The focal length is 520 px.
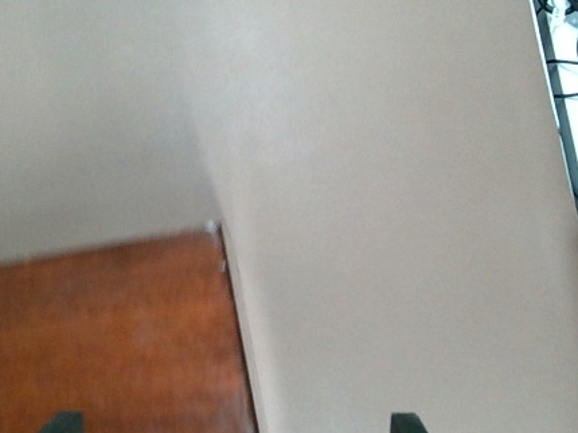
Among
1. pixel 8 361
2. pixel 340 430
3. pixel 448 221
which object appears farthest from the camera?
pixel 448 221

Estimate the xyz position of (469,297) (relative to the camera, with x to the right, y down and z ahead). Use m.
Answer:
(0.181, 0.082, 0.527)

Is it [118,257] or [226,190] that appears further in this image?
[226,190]

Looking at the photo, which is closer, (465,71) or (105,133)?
(105,133)

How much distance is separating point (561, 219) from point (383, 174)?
0.19 m

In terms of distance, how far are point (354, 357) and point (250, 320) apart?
0.11m

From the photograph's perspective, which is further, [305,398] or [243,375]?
[305,398]

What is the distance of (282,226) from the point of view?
1.710 ft

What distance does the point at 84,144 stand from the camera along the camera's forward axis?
0.52 metres

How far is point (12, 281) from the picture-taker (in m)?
0.29

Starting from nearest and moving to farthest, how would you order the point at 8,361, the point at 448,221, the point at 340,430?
the point at 8,361 < the point at 340,430 < the point at 448,221

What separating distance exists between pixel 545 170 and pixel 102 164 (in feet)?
1.48

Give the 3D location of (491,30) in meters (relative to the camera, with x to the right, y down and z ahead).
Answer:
(0.213, -0.196, 0.566)

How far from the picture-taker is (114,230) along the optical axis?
50.8cm

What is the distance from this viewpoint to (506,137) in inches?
21.72

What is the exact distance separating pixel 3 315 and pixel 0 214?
0.25m

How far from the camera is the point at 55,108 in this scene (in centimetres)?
51.9

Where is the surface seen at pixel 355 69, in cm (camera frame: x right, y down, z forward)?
(6.8, -15.1, 54.8)

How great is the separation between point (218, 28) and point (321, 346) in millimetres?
339

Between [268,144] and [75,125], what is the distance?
0.19 m

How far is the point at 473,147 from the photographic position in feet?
1.80

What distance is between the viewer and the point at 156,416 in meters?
0.29

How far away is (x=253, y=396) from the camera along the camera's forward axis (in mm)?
297
